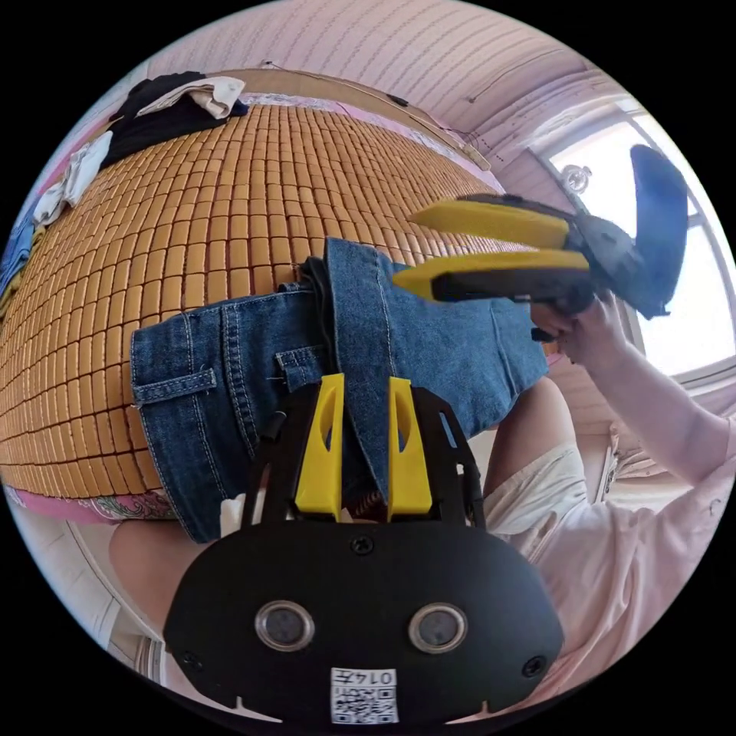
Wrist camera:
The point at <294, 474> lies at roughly 7 centimeters from the camera.
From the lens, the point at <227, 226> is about 21 centimeters away.
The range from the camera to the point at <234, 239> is 21 centimeters.
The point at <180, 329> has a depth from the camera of 14 centimeters.
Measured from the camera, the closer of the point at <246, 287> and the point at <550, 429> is the point at <246, 287>.
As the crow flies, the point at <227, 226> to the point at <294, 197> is 13 centimeters.
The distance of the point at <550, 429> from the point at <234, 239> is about 69 centimeters.
